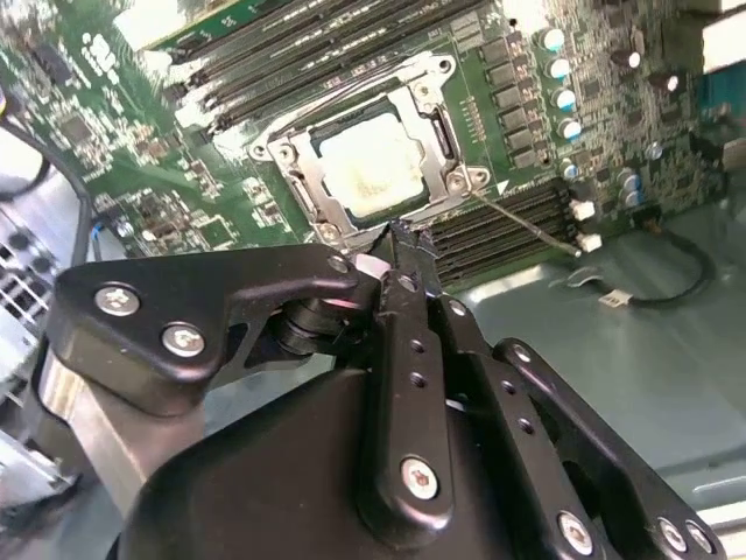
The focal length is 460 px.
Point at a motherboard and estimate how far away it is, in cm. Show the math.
Location: (218, 125)
Edge pixels: (50, 142), (689, 142)
Span in the image = 689 - 50 = 639 px
True span ≈ 30.7 cm
Depth = focal length * true span / span in the image = 460 * 30.7 / 639 = 22.1 cm
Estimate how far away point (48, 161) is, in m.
0.23
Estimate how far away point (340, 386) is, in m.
0.08
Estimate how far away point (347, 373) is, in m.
0.09
